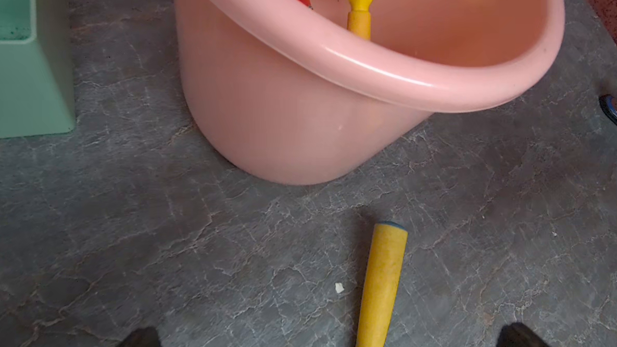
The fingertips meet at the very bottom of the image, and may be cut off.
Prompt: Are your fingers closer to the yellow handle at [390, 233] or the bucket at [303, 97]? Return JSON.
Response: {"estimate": "bucket"}

